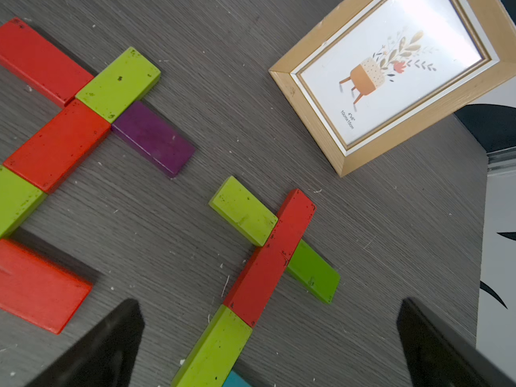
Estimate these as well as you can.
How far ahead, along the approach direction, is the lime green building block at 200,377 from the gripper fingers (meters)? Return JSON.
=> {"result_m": 0.043}
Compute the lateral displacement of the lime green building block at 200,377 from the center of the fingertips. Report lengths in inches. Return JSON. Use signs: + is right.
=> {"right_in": -2.1}
